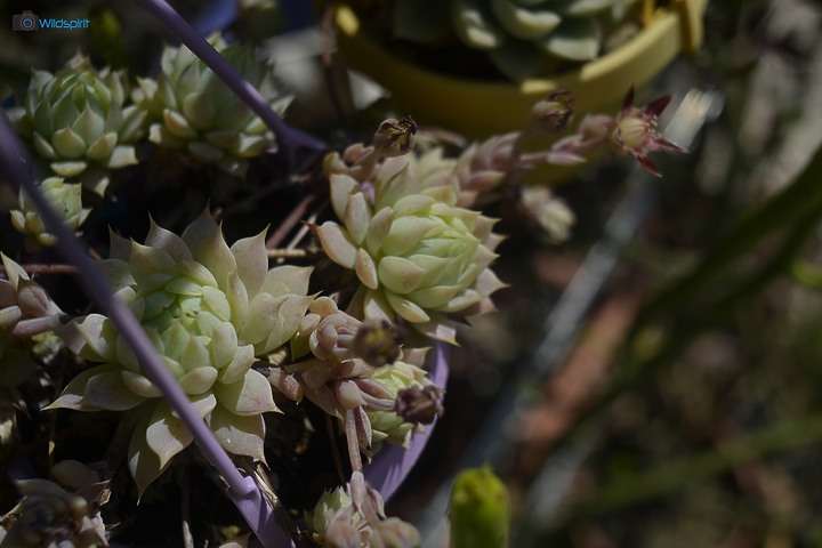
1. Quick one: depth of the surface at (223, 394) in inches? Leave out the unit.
12.1
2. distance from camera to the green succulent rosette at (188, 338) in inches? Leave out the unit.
11.8
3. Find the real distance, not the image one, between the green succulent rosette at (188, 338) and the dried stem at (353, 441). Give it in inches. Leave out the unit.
1.8
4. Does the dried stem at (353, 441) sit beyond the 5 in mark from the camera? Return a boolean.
true
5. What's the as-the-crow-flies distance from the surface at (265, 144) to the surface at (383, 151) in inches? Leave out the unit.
1.5
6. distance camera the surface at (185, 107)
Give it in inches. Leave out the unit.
13.4
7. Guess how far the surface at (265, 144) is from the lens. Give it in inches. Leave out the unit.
13.8
